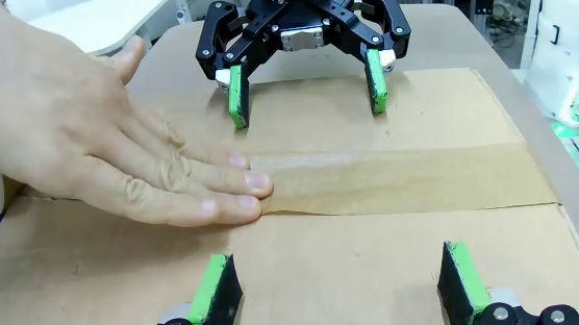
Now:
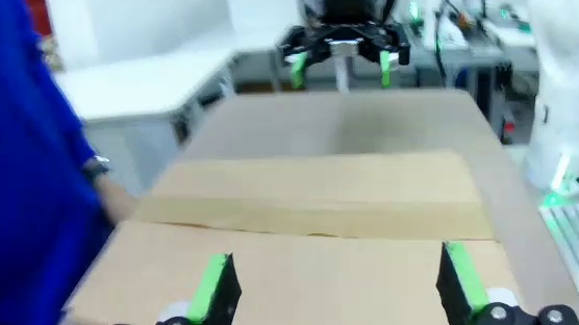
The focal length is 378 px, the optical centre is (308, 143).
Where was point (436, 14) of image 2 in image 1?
out of view
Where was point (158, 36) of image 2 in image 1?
out of view
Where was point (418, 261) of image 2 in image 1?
hidden
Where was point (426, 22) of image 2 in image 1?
out of view
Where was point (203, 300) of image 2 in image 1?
on the gripper
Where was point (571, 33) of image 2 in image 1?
out of view
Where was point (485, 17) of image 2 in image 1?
out of view
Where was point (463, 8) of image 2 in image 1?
out of view
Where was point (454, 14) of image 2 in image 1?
out of view
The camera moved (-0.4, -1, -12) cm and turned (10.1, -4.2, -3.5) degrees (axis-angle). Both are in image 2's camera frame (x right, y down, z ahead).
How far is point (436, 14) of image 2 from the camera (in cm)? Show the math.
Same point in image 1: out of view, so can't triangulate
Depth ≈ 157.4 cm
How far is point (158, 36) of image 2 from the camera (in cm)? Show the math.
Same point in image 1: out of view, so can't triangulate
Depth ≈ 210.1 cm
